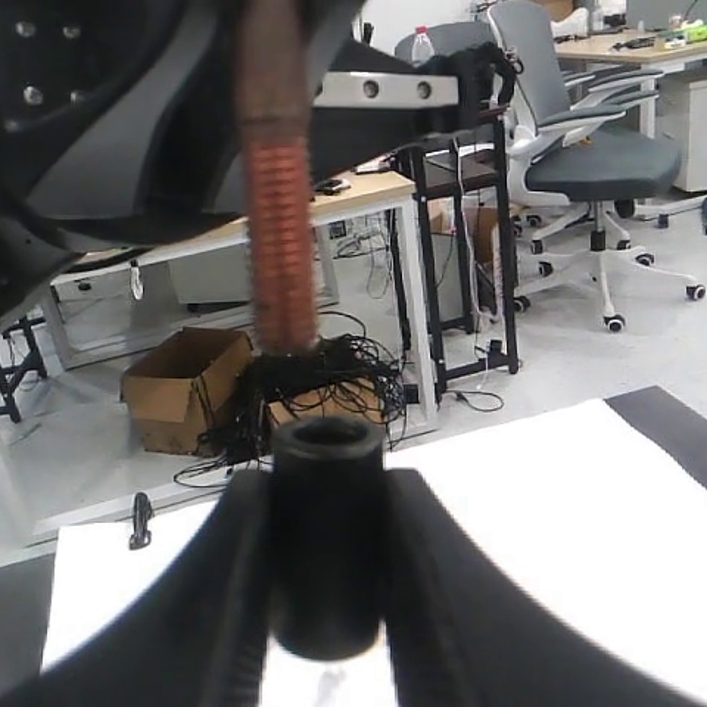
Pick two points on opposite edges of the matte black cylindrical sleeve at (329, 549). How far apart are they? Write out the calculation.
Actual size ≈ 3.6 cm
Opposite edges: (329, 414), (329, 662)
Size in the image = 662 - 414 = 248 px
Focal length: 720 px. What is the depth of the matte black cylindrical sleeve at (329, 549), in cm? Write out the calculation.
Depth = focal length * actual size / size in the image = 720 * 3.6 / 248 = 10.5 cm
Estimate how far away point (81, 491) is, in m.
2.154
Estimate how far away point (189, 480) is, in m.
2.090
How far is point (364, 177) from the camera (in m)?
2.001
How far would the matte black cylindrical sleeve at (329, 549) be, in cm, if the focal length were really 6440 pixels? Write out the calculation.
Depth = focal length * actual size / size in the image = 6440 * 3.6 / 248 = 93.5 cm
